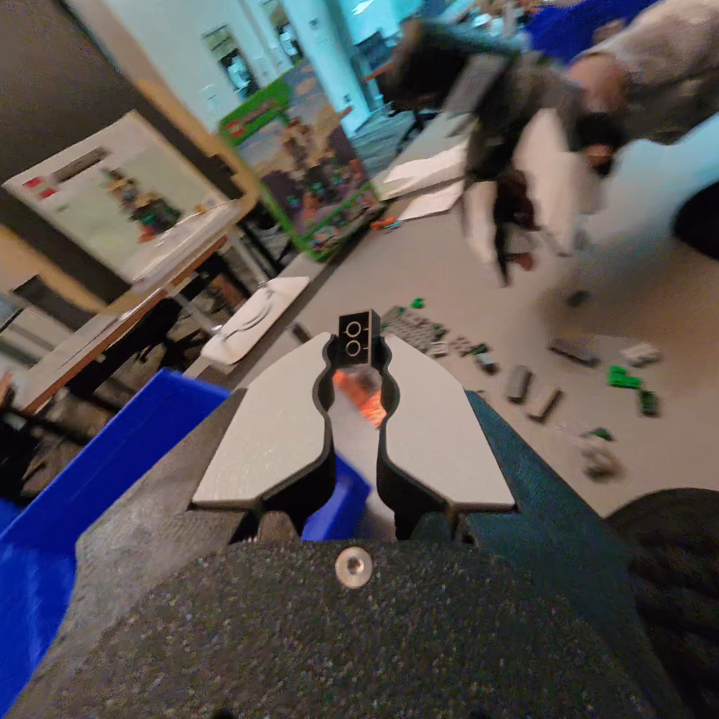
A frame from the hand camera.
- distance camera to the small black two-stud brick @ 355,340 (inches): 5
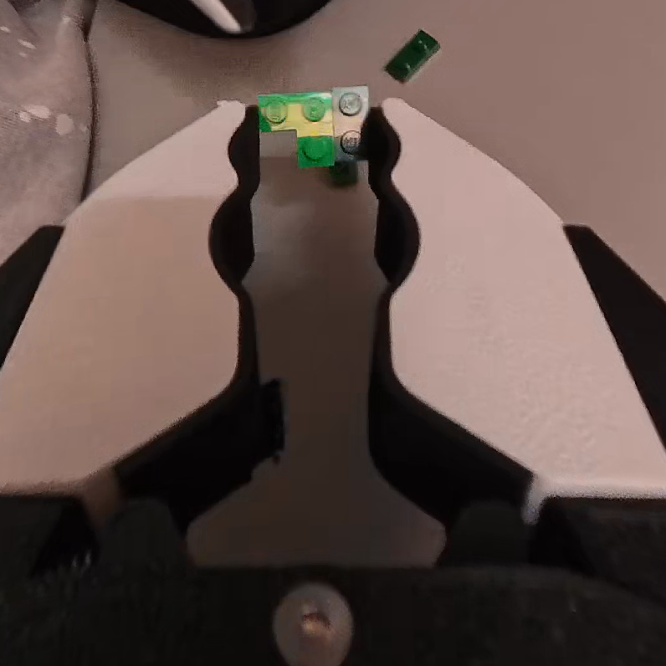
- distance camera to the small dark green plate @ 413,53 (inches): 8
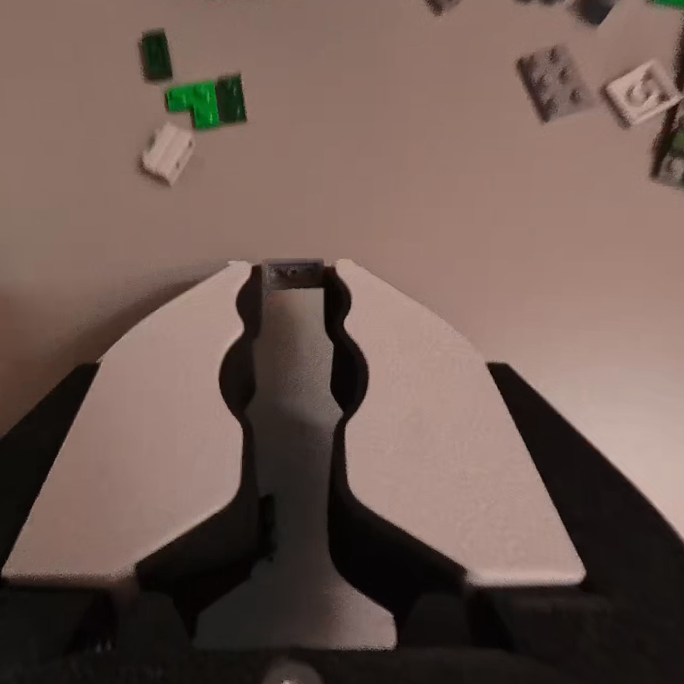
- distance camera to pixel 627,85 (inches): 7
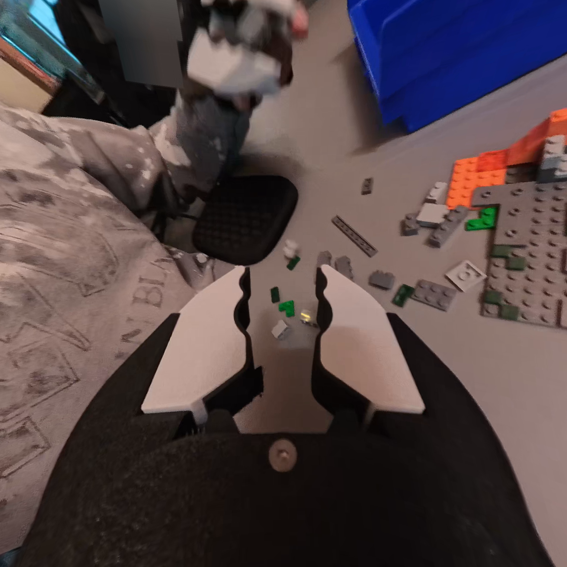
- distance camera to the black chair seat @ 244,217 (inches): 12
